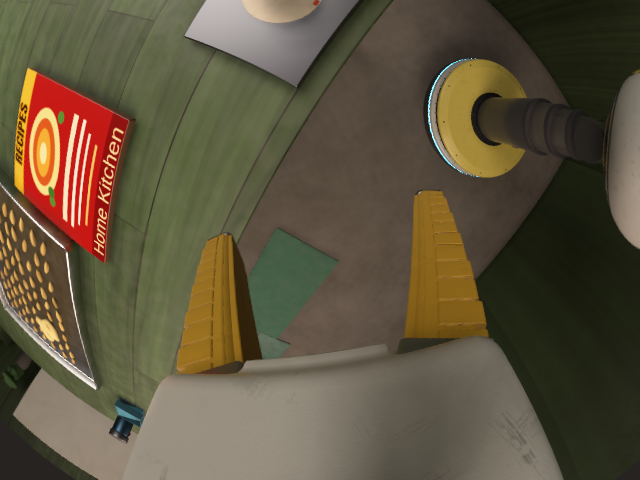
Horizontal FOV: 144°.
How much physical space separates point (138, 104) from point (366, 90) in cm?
87.5

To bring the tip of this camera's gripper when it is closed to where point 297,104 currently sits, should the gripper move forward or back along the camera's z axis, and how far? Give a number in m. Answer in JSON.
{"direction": "forward", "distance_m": 0.126}

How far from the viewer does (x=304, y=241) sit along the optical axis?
1.220m

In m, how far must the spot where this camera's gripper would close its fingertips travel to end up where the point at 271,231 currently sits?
1.054

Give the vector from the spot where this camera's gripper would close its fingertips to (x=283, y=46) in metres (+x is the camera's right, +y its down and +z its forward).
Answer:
(-0.047, -0.225, 0.075)

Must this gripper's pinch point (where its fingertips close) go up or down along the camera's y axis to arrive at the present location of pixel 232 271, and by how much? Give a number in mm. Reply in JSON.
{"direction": "down", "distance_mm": 22}

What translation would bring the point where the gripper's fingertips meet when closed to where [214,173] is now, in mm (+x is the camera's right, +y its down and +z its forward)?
(-154, -88, 166)

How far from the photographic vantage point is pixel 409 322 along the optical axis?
0.068m

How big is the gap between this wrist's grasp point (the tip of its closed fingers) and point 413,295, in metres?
0.098

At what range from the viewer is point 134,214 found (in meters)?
0.361

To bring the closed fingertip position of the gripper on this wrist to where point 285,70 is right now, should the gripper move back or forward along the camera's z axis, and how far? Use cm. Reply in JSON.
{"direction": "forward", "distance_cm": 9.0}

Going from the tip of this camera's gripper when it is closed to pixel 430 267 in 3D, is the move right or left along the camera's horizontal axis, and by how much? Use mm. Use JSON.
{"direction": "right", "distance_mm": 36}

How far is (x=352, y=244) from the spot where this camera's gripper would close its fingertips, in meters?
1.070

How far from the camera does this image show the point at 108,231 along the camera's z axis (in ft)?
1.184

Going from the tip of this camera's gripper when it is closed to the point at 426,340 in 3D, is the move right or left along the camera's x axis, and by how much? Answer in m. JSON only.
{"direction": "right", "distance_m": 0.023}

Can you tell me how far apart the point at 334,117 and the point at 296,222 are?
1.642ft

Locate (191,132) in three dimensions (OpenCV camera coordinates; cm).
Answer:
(-18.1, -15.1, 30.6)

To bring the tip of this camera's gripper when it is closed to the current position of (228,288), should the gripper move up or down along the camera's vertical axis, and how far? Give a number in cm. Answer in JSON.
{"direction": "down", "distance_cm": 2.8}

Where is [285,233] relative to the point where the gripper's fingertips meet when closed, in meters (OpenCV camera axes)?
(-0.165, -0.023, 1.021)

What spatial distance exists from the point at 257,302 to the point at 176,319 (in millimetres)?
935
